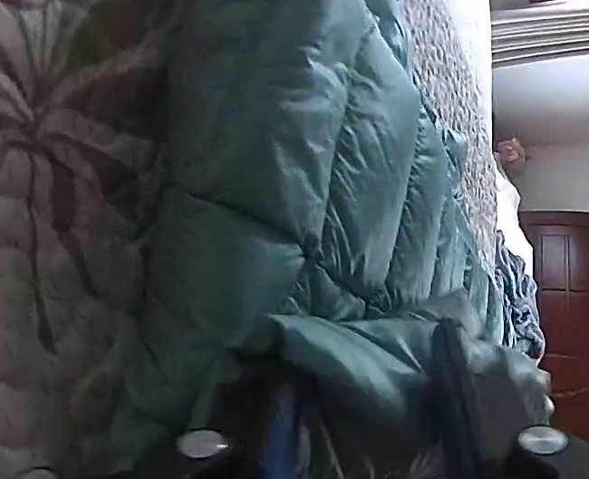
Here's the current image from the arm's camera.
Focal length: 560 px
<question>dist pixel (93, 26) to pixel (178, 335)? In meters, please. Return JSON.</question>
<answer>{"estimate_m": 0.102}</answer>
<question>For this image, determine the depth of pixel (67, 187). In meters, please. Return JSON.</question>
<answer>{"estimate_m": 0.159}</answer>
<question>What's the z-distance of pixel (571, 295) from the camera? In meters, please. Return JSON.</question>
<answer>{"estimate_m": 2.633}</answer>
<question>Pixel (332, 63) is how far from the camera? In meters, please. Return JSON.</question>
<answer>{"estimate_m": 0.176}</answer>
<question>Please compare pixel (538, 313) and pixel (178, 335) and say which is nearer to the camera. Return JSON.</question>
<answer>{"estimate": "pixel (178, 335)"}</answer>
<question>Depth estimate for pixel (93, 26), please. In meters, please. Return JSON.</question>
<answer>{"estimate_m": 0.166}</answer>
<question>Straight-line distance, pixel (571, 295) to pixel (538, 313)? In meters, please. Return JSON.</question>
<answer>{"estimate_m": 0.206}</answer>
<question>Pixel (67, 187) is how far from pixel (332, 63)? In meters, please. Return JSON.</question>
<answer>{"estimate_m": 0.093}</answer>
